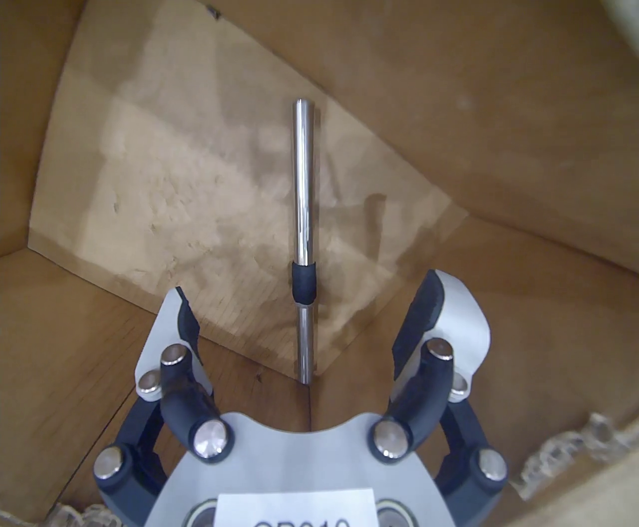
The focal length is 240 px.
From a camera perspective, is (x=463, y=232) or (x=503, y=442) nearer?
(x=503, y=442)

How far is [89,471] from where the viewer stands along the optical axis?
11.4 centimetres

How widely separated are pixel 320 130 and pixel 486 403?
0.18 meters

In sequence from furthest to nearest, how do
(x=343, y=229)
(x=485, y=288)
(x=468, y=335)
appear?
(x=343, y=229)
(x=485, y=288)
(x=468, y=335)

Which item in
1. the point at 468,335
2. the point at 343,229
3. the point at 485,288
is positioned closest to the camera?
the point at 468,335

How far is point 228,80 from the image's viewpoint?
146 mm

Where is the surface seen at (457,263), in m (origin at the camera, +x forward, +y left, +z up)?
(0.170, -0.104, -0.001)

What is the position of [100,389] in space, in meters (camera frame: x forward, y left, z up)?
(0.146, 0.136, -0.080)

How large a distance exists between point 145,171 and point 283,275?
12.7cm

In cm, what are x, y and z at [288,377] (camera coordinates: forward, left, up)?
(24.3, 2.6, -11.6)

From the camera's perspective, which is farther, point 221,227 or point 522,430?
point 221,227

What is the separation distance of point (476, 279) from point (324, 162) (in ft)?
0.42

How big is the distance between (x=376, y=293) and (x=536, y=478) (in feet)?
0.48

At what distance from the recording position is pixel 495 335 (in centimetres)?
12.2

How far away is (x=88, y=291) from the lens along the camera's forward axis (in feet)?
0.62

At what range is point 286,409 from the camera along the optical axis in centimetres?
21.4

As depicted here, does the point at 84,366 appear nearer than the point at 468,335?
No

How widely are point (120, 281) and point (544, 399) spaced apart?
0.921 ft

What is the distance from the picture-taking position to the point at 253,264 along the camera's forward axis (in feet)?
0.65

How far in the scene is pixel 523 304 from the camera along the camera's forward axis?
0.385 feet

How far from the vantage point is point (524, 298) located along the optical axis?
11.9 cm

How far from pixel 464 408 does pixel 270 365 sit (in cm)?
19.1

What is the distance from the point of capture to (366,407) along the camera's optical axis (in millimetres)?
173
